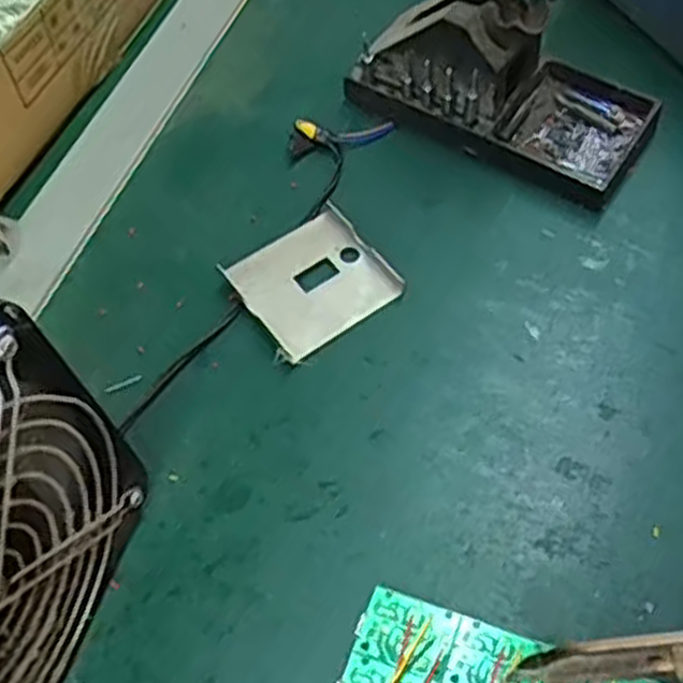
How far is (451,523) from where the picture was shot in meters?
0.356

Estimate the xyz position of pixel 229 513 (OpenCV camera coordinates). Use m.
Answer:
(-0.047, 0.074, 0.369)

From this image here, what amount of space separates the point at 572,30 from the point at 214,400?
1.143ft

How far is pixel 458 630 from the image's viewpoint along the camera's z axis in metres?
0.317

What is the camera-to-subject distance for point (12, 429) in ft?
0.873

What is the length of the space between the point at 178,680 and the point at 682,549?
207 mm

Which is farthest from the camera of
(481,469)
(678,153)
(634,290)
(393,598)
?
(678,153)

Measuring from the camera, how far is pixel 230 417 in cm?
39.3

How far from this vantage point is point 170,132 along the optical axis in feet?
1.632

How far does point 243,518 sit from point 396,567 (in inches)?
2.74

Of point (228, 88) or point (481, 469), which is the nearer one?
point (481, 469)

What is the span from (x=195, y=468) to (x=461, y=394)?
4.86 inches

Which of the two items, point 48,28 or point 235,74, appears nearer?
point 48,28

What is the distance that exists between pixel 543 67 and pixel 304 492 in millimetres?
284

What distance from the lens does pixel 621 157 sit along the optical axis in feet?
1.448

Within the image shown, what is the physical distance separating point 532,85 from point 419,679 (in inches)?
12.73

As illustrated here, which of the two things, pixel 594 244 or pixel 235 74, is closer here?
pixel 594 244

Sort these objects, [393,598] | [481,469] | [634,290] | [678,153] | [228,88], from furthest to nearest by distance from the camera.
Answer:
[228,88]
[678,153]
[634,290]
[481,469]
[393,598]

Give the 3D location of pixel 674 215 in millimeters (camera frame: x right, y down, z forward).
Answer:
(173, -65, 426)

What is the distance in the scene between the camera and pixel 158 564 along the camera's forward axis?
1.184 ft

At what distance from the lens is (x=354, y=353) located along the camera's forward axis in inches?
15.85

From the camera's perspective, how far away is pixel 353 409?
0.388 meters

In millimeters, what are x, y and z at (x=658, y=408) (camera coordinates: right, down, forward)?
(143, 30, 371)
